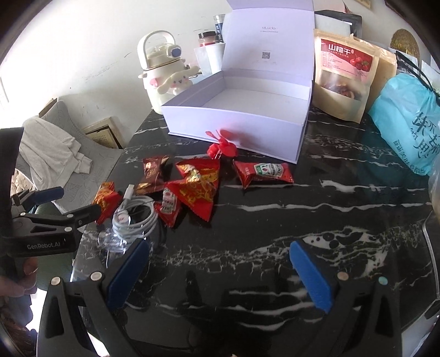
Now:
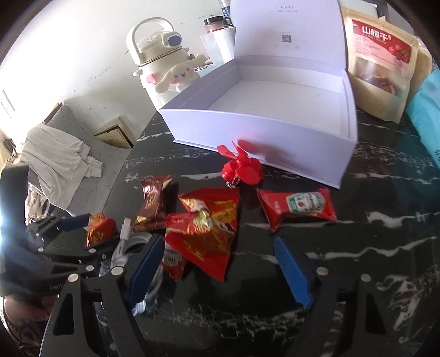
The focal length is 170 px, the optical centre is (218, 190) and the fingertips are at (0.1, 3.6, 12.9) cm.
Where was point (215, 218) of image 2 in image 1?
[202, 177]
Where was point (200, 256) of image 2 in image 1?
[191, 202]
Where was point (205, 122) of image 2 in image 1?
[197, 116]
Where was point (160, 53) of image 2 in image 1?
[163, 62]
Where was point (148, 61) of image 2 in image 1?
[153, 67]
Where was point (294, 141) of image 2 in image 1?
[260, 128]
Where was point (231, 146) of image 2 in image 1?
[215, 132]
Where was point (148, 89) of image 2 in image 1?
[149, 90]
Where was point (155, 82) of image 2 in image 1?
[157, 85]
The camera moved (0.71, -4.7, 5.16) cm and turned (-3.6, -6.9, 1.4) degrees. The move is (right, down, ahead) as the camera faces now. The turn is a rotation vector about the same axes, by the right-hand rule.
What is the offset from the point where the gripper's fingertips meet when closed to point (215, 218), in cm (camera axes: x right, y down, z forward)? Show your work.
Same point in image 1: (202, 177)
Lens distortion: small
Without the rotation = (202, 177) rotated by (3.6, 6.9, -1.4) degrees = (222, 166)
Parallax in y = 166 − 218 = -52 px
Pixels from centre = 166 − 190 = -24 px
Depth = (focal length × move down − pixels from centre × move ahead) ÷ parallax = (170 × (-4.7) − (-24) × 5.16) ÷ (-52) = (-799 − (-123.84)) ÷ (-52) = -675.16 ÷ (-52) = 13.0 cm
Right of the camera = (x − centre x) × depth ÷ focal length = (215 − 218) × 13.0 ÷ 170 = -0.2 cm
Down from the camera = (y − centre y) × depth ÷ focal length = (218 − 190) × 13.0 ÷ 170 = 2.1 cm
Offset = (right, down, depth) − fingertips = (-0.2, 2.1, 13.0) − (0.1, 3.6, 12.9) = (-0.3, -1.5, 0.1) cm
Is that point where the fingertips would close? maybe
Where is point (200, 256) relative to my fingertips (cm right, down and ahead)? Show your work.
Same point in image 1: (191, 202)
Lens distortion: small
Without the rotation = (191, 202) rotated by (3.6, 6.9, -1.4) degrees = (212, 192)
Parallax in y = 192 − 256 = -64 px
Pixels from centre = 192 − 190 = 2 px
Depth = (focal length × move down − pixels from centre × move ahead) ÷ parallax = (170 × (-4.7) − 2 × 5.16) ÷ (-64) = (-799 − 10.32) ÷ (-64) = -809.32 ÷ (-64) = 12.6 cm
Right of the camera ≈ -1.5 cm
Down from the camera ≈ 5.2 cm
Offset = (right, down, depth) − fingertips = (-1.5, 5.2, 12.6) − (0.1, 3.6, 12.9) = (-1.6, 1.6, -0.3) cm
Is that point where the fingertips would close? maybe
